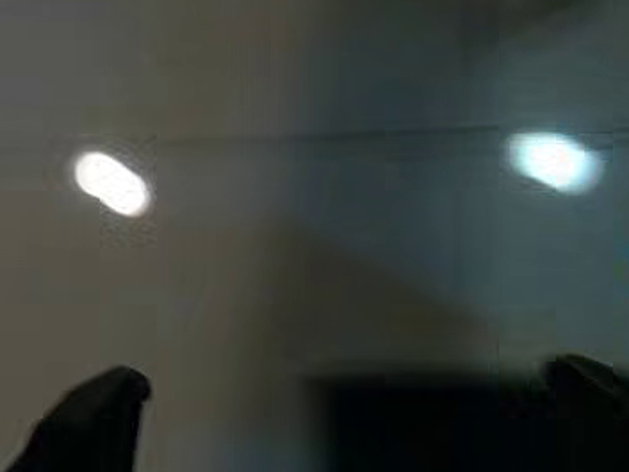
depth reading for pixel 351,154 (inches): 32.7
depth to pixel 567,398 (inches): 4.2
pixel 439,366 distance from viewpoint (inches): 31.1
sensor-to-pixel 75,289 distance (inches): 33.9
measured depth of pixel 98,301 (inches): 33.8
